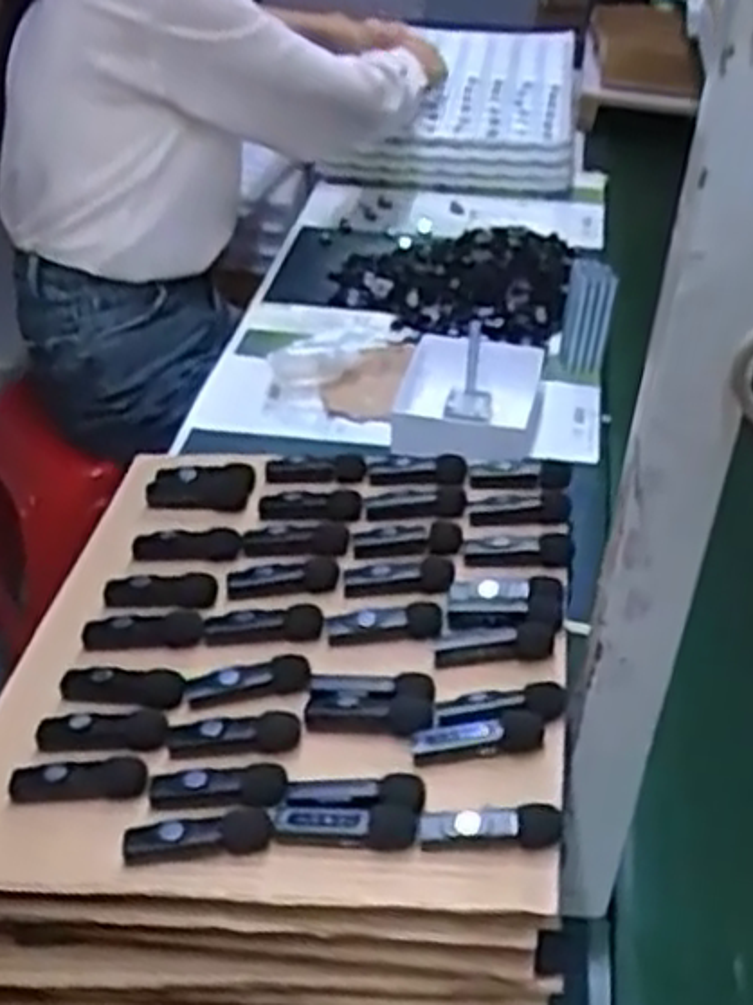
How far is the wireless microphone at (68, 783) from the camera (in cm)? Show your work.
Edge pixels: (8, 783), (148, 777)
Actual size parallel to the image plane: about 6.8 cm
Size in the image = sqrt((148 - 8)^2 + (783 - 777)^2) = 140 px
Focal length: about 1180 px
Distance = focal length * actual size / size in the image = 1180 * 6.8 / 140 = 57.3 cm
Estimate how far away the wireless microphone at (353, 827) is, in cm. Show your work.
Edge pixels: (271, 825), (418, 825)
Actual size parallel to the image plane: about 6.8 cm
Size in the image = 418 - 271 = 147 px
Distance = focal length * actual size / size in the image = 1180 * 6.8 / 147 = 54.6 cm
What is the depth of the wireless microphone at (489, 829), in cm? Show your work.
Edge pixels: (417, 827), (564, 826)
Actual size parallel to the image plane: about 6.7 cm
Size in the image = sqrt((564 - 417)^2 + (827 - 826)^2) = 147 px
Distance = focal length * actual size / size in the image = 1180 * 6.7 / 147 = 53.8 cm
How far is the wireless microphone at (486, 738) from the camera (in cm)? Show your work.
Edge pixels: (411, 746), (546, 728)
Actual size parallel to the image plane: about 6.8 cm
Size in the image = sqrt((546 - 411)^2 + (746 - 728)^2) = 136 px
Distance = focal length * actual size / size in the image = 1180 * 6.8 / 136 = 59.0 cm
